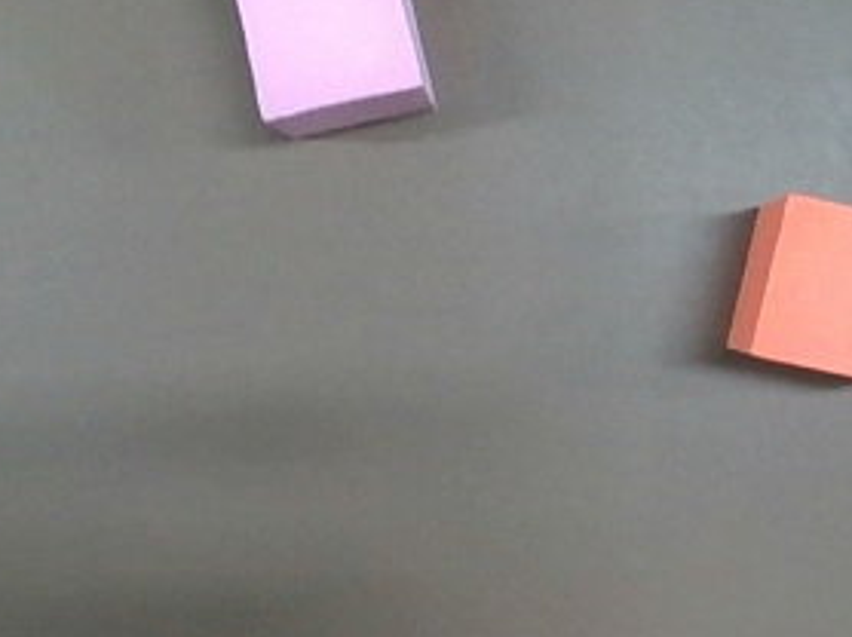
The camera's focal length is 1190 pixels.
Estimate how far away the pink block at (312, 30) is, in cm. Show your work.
True size ≈ 5.9 cm
Opposite edges: (250, 45), (411, 7)
Apparent size = √((411 - 250)² + (45 - 7)²) = 165 px
Distance = focal length × true size / apparent size = 1190 × 5.9 / 165 = 42.6 cm
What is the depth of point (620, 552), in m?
0.497
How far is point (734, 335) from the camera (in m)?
0.468
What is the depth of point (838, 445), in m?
0.489
